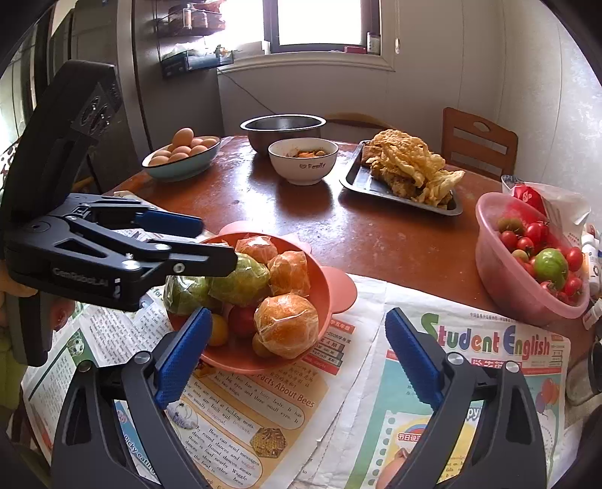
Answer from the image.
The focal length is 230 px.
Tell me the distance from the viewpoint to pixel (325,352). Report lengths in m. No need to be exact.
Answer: approx. 0.17 m
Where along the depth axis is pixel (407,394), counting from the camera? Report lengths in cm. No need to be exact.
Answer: approx. 14 cm
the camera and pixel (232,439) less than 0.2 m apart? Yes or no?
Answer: yes
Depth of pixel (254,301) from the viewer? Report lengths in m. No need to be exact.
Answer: approx. 0.17 m
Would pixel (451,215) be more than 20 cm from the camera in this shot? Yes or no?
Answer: yes
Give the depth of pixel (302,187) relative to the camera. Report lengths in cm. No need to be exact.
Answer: approx. 37 cm
